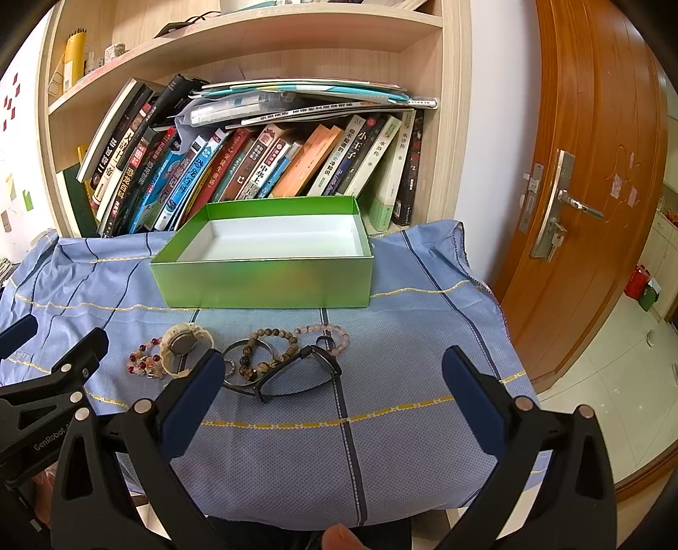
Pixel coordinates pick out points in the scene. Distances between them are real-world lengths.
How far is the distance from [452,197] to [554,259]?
0.255m

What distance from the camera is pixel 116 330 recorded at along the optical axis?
0.263 m

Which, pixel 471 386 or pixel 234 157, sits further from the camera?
pixel 234 157

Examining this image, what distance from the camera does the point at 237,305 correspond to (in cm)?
30.7

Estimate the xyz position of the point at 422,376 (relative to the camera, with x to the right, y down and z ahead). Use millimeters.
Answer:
(85, 99, 233)

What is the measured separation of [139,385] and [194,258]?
0.234 meters

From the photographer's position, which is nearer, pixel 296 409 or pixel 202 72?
pixel 296 409

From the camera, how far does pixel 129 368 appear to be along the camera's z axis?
203mm

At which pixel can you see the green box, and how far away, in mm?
(263, 283), 288 mm

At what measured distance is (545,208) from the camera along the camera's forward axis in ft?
1.028

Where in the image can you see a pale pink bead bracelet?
(344, 340)

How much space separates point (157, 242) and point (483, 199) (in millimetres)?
657

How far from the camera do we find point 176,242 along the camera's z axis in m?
0.330

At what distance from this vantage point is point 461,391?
0.085 meters

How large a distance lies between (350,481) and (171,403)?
0.161 metres

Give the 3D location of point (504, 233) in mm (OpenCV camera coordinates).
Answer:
(385, -97, 498)

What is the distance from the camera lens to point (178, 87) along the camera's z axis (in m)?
0.289

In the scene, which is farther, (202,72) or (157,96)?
(202,72)

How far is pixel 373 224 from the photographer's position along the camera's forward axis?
50.2cm

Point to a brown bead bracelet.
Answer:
(271, 351)
